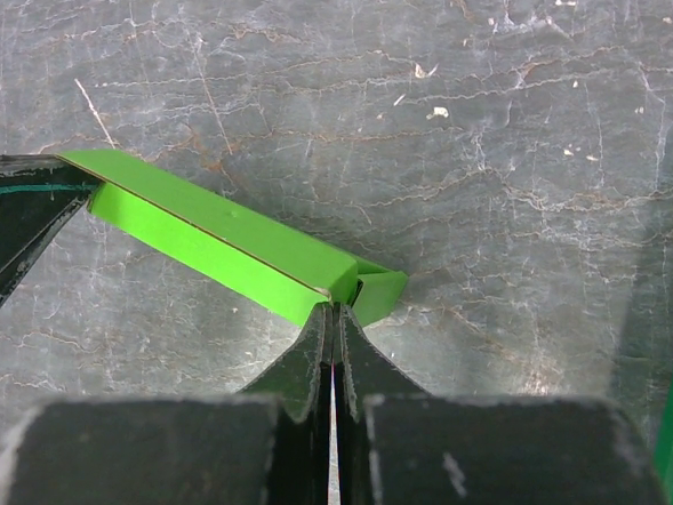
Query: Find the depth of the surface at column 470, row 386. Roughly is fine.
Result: 21 centimeters
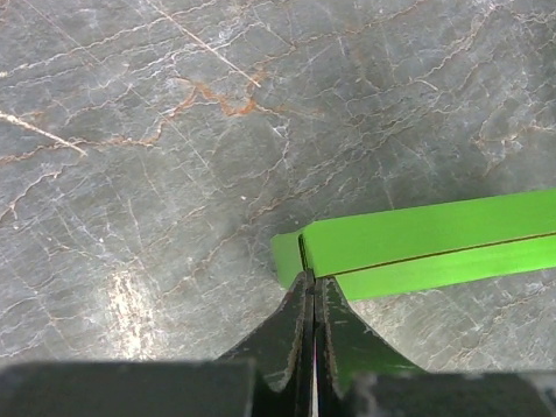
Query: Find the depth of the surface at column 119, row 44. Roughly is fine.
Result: 23 centimeters
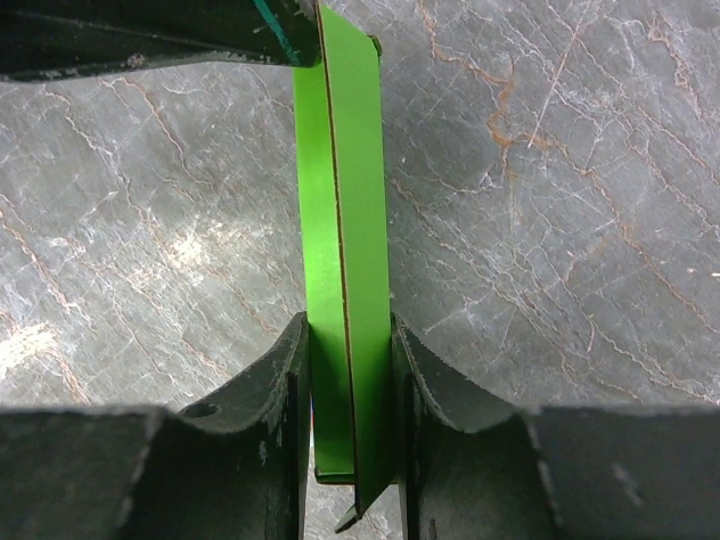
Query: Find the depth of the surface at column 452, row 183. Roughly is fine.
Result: 20 centimeters
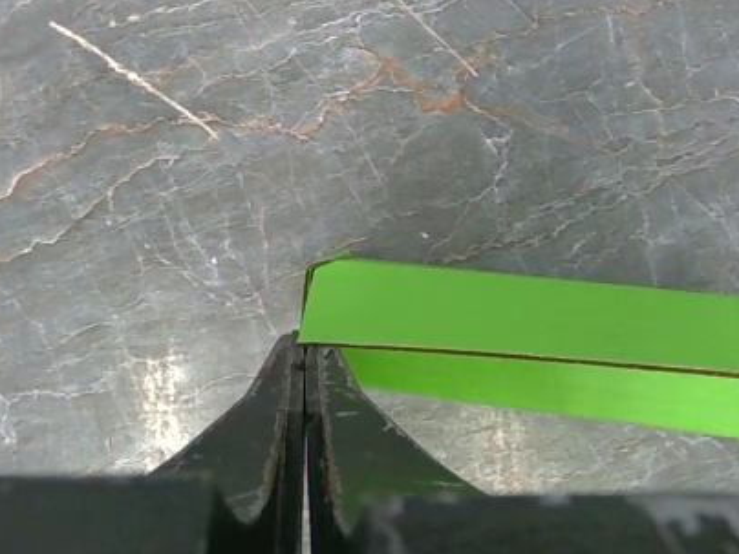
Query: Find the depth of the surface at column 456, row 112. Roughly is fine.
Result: 24 centimeters
